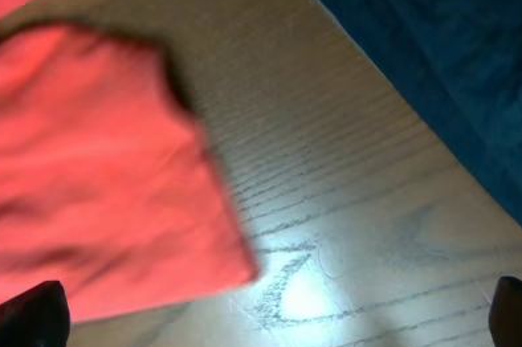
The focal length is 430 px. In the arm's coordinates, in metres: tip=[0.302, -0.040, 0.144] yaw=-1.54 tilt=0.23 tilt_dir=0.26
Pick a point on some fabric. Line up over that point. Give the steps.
Fabric: at (36, 178)
Where the gripper would land: (292, 163)
Gap right in the picture ≈ -0.155 m
Gap up in the picture ≈ -0.011 m
Picture right, in the arm's axes = (cos(yaw), sin(yaw)) = (cos(-1.54), sin(-1.54)) = (0.031, -1.000)
Picture up, in the arm's axes = (-sin(yaw), cos(yaw)) = (1.000, 0.031)
Move = gap right × picture right + gap up × picture up = -0.155 × (0.031, -1.000) + (-0.011) × (1.000, 0.031) = (-0.016, 0.155) m
New position = tip + move = (0.302, -0.040) + (-0.016, 0.155) = (0.286, 0.115) m
Length of the move = √((-0.016)² + 0.155²) = 0.156 m
Lined up to begin with (within 0.02 m)? 0.156 ≥ 0.02, so no
